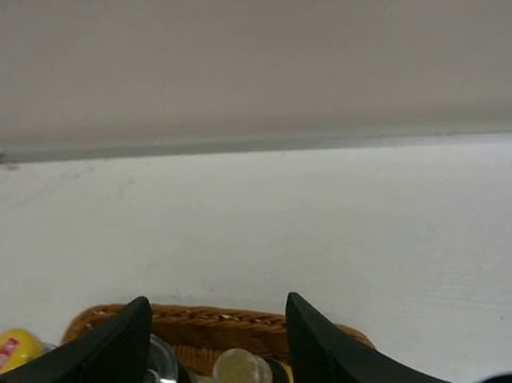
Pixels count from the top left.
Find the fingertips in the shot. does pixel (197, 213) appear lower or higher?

higher

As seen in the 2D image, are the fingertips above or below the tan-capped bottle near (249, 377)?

above

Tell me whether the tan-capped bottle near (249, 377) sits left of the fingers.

no

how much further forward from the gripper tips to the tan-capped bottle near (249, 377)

1.5 cm

